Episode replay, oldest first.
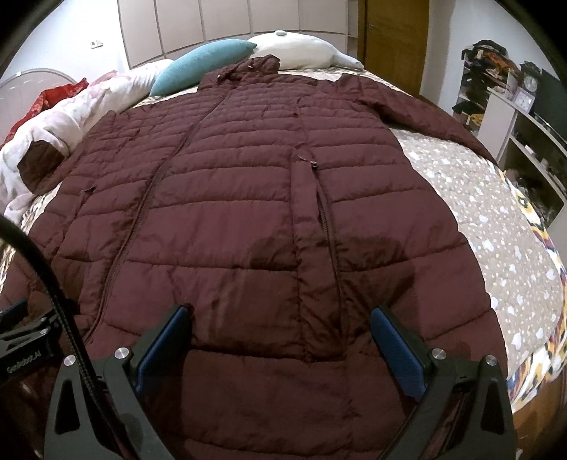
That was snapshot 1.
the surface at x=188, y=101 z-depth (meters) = 0.349
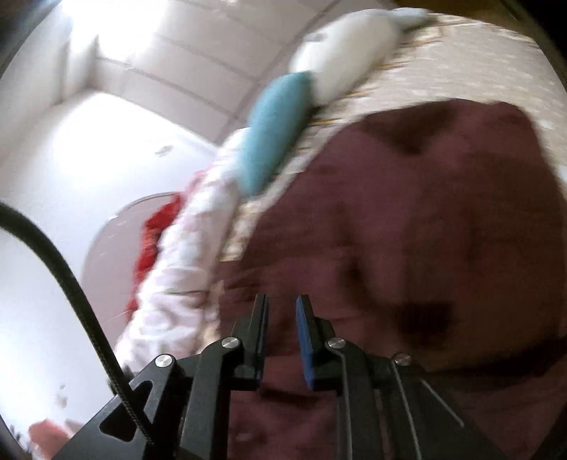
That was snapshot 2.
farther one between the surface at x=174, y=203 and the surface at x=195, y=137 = surface at x=195, y=137
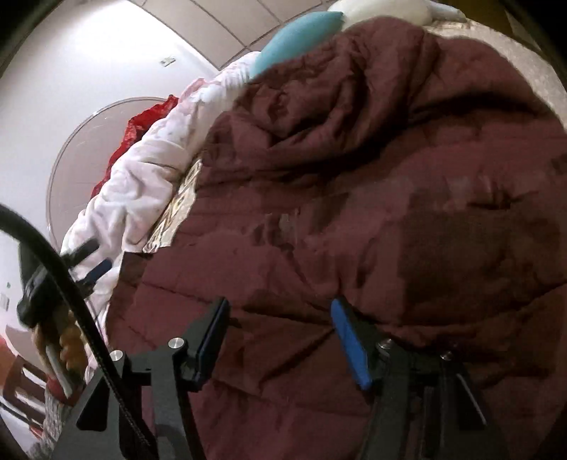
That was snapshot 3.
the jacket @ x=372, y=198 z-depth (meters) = 0.130
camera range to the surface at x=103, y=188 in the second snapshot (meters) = 1.229
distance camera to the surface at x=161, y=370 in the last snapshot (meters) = 0.055
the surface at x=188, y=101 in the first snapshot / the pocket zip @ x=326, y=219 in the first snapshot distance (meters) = 0.415
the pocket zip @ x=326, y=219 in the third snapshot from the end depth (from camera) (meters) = 0.131
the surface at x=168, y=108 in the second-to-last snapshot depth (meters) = 1.708
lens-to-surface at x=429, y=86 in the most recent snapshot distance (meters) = 0.102
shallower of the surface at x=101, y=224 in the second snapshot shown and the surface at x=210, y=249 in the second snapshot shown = surface at x=210, y=249 in the second snapshot shown
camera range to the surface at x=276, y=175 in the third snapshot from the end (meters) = 0.163
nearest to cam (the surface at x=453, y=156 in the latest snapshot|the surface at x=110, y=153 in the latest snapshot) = surface at x=453, y=156 in the latest snapshot
